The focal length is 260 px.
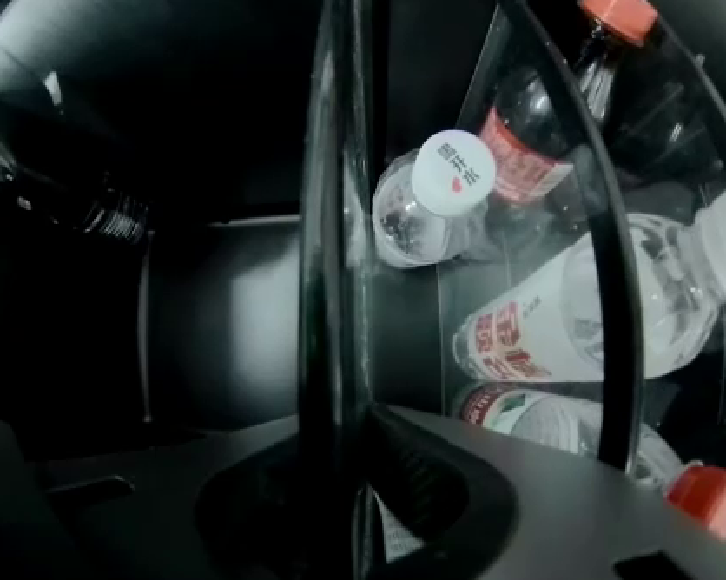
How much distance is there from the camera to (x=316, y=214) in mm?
64

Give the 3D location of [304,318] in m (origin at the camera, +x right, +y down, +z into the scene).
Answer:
(-0.014, 0.007, 0.064)

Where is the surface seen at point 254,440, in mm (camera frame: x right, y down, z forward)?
(-32, 46, 71)

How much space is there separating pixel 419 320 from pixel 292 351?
159 mm

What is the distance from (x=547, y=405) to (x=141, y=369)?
0.48 m

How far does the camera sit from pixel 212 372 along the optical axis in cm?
32.3

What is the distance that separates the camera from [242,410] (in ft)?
1.04

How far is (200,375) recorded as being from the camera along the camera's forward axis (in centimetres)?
32.3

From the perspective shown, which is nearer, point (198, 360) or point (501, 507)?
point (501, 507)

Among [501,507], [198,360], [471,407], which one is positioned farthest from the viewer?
[198,360]

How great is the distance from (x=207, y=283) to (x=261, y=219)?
0.12m

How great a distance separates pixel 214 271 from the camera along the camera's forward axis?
337 mm

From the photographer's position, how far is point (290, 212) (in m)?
0.34

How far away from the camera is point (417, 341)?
29.6 cm

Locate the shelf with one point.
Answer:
(329, 263)

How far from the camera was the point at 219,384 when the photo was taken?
1.053 ft

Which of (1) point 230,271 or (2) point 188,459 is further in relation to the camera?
(1) point 230,271

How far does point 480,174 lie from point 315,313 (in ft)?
0.25
